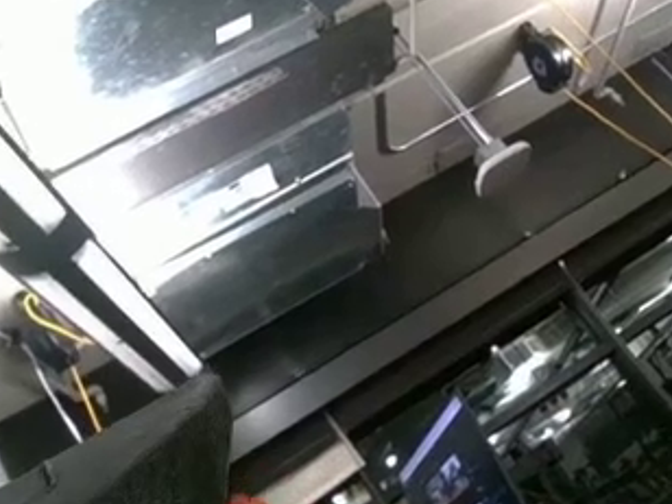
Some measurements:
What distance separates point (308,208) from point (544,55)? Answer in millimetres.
1369 mm

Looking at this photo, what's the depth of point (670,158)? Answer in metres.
3.719 m

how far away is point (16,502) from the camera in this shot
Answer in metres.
0.068 m

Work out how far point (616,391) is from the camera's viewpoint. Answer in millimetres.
3553 mm

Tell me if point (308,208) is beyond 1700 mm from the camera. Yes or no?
yes

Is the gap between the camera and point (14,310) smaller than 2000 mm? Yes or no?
no

